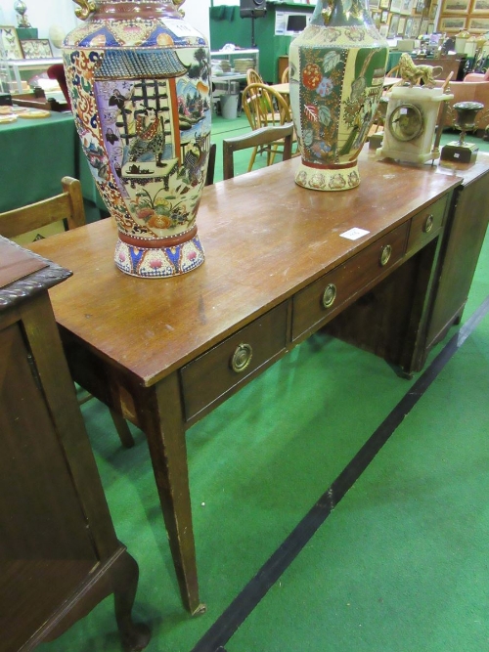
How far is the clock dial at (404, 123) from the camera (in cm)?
130.4
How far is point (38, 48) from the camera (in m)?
4.504
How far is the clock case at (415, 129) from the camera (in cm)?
129.9
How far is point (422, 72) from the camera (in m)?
1.245
